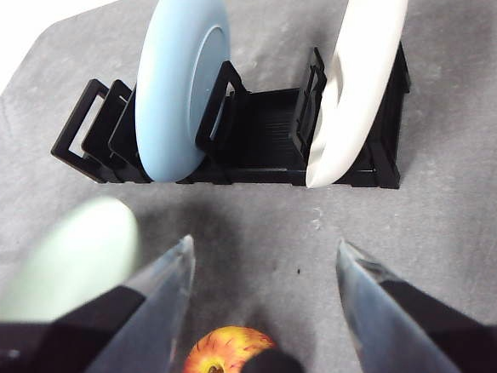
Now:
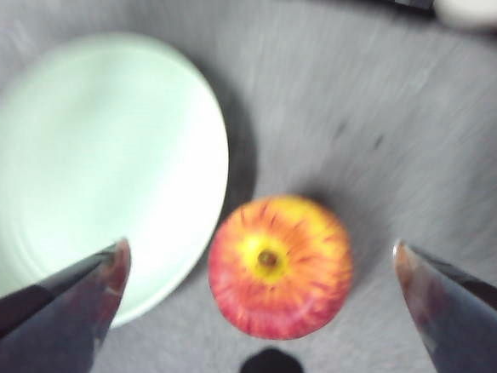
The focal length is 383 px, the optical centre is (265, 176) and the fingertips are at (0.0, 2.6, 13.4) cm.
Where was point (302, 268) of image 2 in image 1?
[232, 372]
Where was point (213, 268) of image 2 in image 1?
out of view
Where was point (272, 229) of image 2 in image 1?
[214, 350]
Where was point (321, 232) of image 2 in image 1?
[242, 345]
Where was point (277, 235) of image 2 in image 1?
[216, 354]
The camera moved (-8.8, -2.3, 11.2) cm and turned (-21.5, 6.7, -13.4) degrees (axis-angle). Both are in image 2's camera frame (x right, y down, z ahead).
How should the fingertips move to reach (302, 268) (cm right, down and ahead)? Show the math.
Same point in image 1: (232, 372)
Lens distortion: small
With the camera's turn undone = (232, 372) rotated by (21.5, -6.7, 13.4) degrees = (167, 200)
Shift in x = 167 - 302 = -135 px
Pixels from centre = 167 - 265 = -98 px
Depth = (focal length · move right - pixels from centre · move ahead) / shift = (383 · (-8.8) - (-98) · 11.2) / (-135) = (-3370.4 - (-1097.6)) / (-135) = -2272.8 / (-135) = 16.8 cm
Right of the camera = (x - centre x) · depth / focal length = (302 - 265) · 16.8 / 383 = 1.6 cm
Down from the camera = (y - centre y) · depth / focal length = (268 - 176) · 16.8 / 383 = 4.0 cm
Offset = (right, down, depth) - fingertips = (1.6, 4.0, 16.8) - (0.0, 2.6, 13.4) = (1.6, 1.4, 3.4) cm
Between the fingers? no
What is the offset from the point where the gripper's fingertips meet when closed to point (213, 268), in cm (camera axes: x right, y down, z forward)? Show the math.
Same point in image 1: out of view, so can't triangulate
Depth ≈ 18.7 cm
Right of the camera = (x - centre x) · depth / focal length = (213 - 265) · 18.7 / 383 = -2.5 cm
Down from the camera = (y - centre y) · depth / focal length = (268 - 176) · 18.7 / 383 = 4.5 cm
Offset = (right, down, depth) - fingertips = (-2.5, 4.5, 18.7) - (0.0, 2.6, 13.4) = (-2.5, 1.9, 5.3) cm
Between the fingers? no
